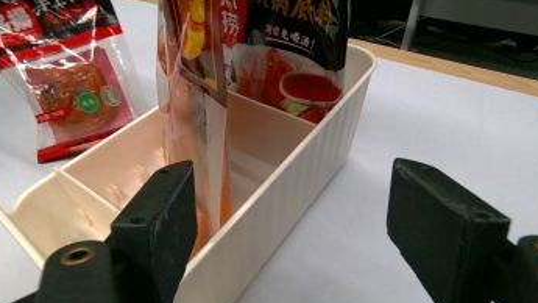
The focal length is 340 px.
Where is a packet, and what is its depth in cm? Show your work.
Position in the image: (52, 46)
Edges: (6, 77), (117, 19)
Apparent size = √((117 - 6)² + (77 - 19)²) = 125 px
Real size ≈ 10.3 cm
Depth = focal length × real size / apparent size = 340 × 10.3 / 125 = 28.0 cm
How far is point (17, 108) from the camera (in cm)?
36.7
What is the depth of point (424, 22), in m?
1.95
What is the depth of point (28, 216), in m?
0.20
